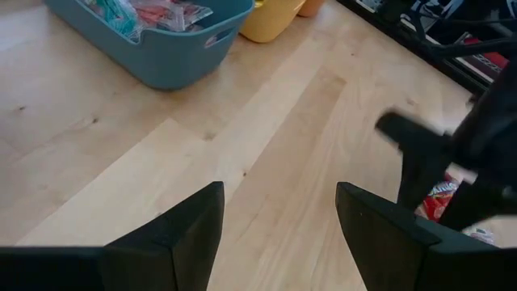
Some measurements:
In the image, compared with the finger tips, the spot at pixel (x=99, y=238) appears lower.
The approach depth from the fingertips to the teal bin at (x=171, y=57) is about 0.139 m.
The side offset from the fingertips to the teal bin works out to 0.087 m left.
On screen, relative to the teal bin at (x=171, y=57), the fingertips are lower.
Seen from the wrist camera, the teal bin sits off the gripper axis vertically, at 0.052 m up.
